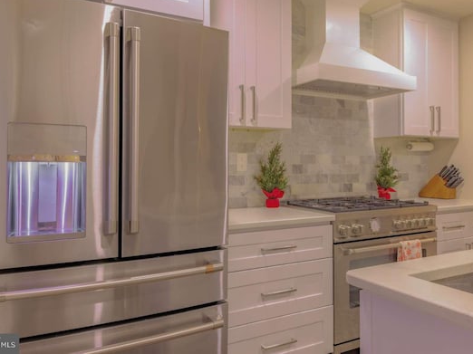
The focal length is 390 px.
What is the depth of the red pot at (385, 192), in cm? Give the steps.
Opposite edges: (377, 190), (395, 191)
Real span ≈ 14.9 cm
Span in pixels = √((395 − 377)² + (191 − 190)²) = 18 px
Distance from the camera = focal length × real span / span in pixels = 390 × 14.9 / 18 = 322.8 cm
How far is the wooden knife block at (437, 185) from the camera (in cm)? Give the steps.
Opposite edges: (419, 191), (456, 193)
Real span ≈ 32.5 cm
Span in pixels = √((456 − 419)² + (193 − 191)²) = 37 px
Distance from the camera = focal length × real span / span in pixels = 390 × 32.5 / 37 = 342.6 cm
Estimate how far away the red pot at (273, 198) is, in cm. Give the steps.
Opposite edges: (262, 191), (284, 191)
Real span ≈ 14.8 cm
Span in pixels = 284 − 262 = 22 px
Distance from the camera = focal length × real span / span in pixels = 390 × 14.8 / 22 = 262.4 cm
